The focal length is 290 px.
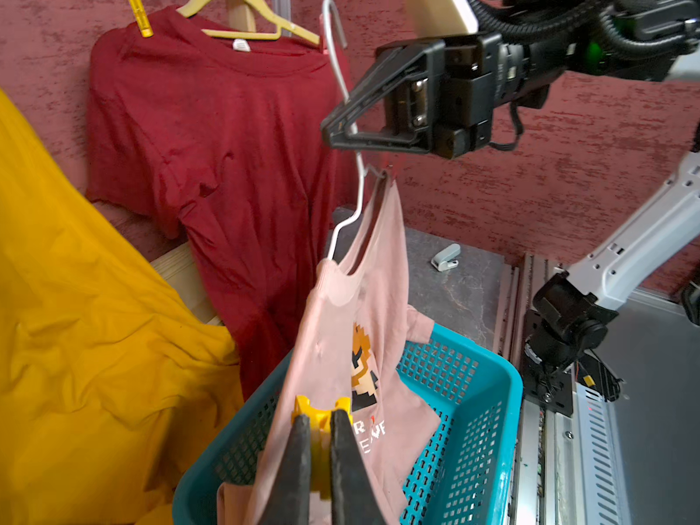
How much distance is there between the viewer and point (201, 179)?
48.3 centimetres

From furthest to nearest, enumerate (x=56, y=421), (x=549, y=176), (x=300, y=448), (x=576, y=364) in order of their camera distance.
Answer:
1. (x=549, y=176)
2. (x=576, y=364)
3. (x=56, y=421)
4. (x=300, y=448)

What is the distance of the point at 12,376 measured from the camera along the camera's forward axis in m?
0.28

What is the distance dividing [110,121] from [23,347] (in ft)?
1.04

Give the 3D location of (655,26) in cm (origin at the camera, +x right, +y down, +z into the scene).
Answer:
(20.4, -15.0, 22.2)

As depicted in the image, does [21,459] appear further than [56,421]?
No

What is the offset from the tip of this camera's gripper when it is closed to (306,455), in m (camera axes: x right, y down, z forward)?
(-0.001, -0.003, -0.019)

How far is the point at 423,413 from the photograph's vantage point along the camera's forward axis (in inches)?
17.27

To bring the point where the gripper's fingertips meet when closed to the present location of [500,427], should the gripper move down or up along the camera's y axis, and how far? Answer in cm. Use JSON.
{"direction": "down", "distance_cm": 12.4}

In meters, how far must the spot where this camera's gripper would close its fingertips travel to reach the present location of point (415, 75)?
0.20

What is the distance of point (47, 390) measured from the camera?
0.31 m

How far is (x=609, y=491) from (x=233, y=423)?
1.554 ft

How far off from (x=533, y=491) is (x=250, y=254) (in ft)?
1.75

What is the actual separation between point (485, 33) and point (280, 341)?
0.41 metres

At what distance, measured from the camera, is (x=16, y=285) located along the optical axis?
306mm

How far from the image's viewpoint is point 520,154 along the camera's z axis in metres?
0.70

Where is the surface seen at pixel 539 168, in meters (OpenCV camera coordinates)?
(0.412, -0.194, 0.699)

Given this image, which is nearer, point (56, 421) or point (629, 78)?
point (629, 78)

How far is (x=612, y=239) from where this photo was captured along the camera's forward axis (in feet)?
1.40

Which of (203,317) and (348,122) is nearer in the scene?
(348,122)

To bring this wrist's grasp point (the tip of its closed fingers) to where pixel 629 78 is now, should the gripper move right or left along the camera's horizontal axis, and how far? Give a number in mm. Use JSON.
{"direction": "right", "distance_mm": 215}

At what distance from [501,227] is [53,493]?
36.73 inches

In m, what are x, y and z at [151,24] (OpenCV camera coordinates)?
(-0.284, -0.318, 0.389)

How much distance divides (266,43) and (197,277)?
1.468 feet

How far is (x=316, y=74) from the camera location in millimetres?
521

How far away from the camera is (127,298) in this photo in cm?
42.0

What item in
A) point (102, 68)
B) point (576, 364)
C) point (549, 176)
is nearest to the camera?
point (102, 68)
